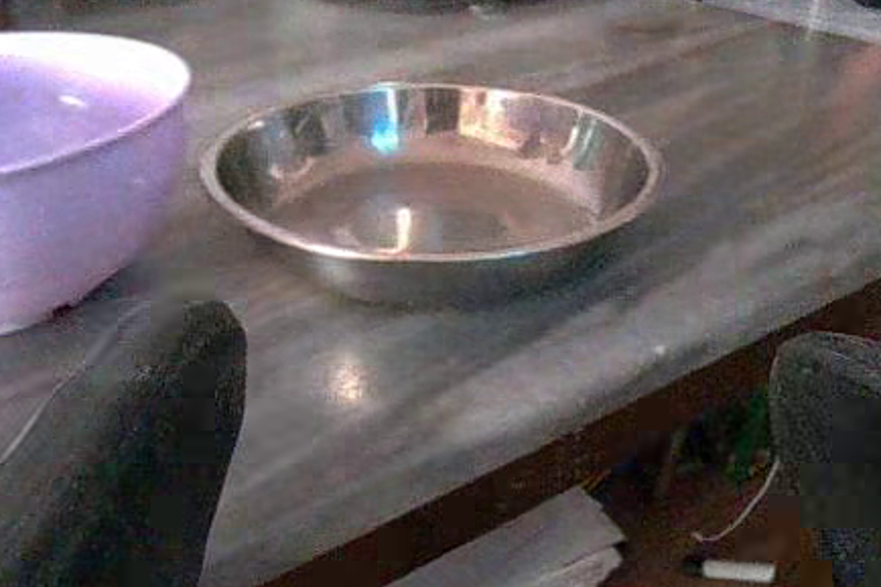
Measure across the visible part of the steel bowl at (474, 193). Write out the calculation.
Physical span: about 14.6 cm
Edge pixels: (210, 193), (656, 193)
Span in the image = 656 - 210 = 446 px
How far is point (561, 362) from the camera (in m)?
0.243
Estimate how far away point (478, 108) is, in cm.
34.7
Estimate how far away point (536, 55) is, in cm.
51.6
